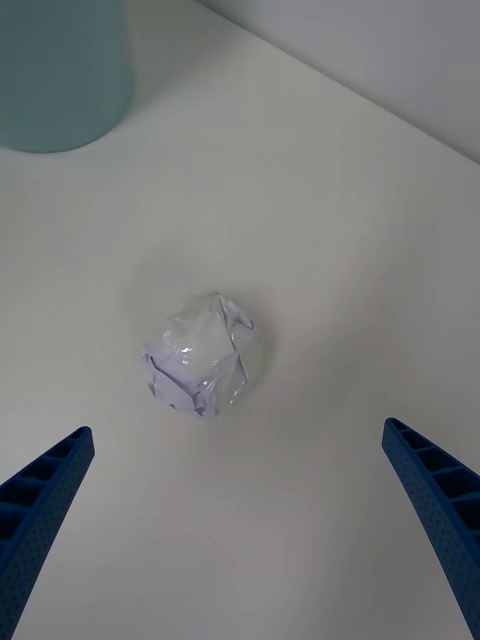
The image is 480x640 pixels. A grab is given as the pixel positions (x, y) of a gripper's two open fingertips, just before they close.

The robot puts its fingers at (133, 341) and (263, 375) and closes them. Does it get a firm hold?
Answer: Yes

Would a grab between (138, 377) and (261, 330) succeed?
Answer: Yes

